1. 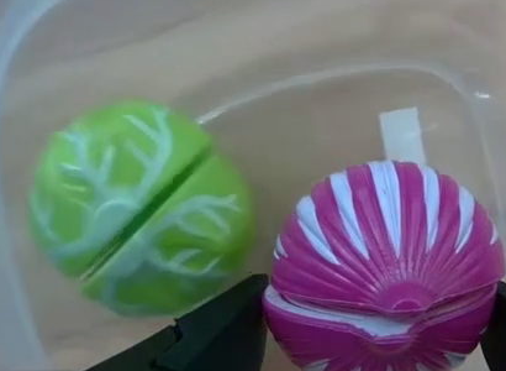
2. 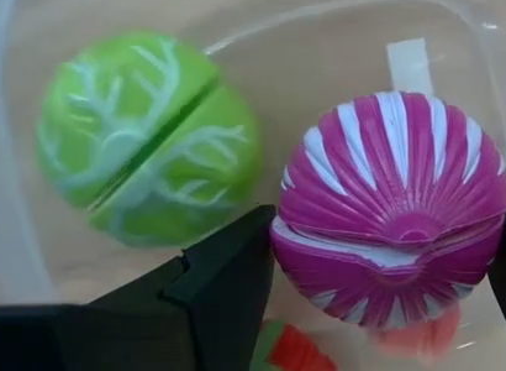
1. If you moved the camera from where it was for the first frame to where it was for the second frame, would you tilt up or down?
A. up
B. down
B
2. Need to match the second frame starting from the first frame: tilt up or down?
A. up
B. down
B
